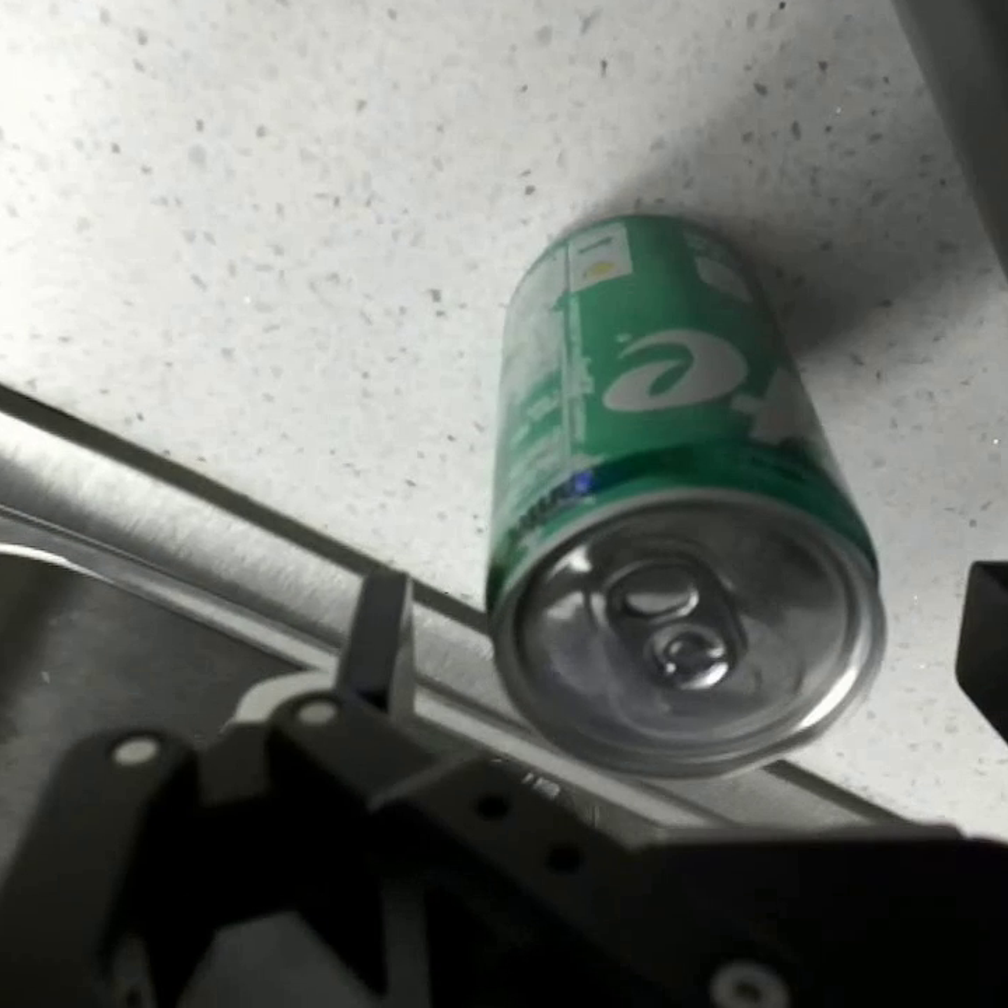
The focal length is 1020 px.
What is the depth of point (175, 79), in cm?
20.1
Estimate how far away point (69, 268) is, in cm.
22.4
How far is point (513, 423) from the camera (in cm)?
16.9
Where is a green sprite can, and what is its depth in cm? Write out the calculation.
Position in the image: (682, 578)
Opposite edges: (492, 522), (835, 471)
Size in the image = √((835 − 492)² + (522 − 471)²) = 347 px
Actual size ≈ 4.8 cm
Distance from the camera = focal length × actual size ÷ size in the image = 1020 × 4.8 ÷ 347 = 14.1 cm
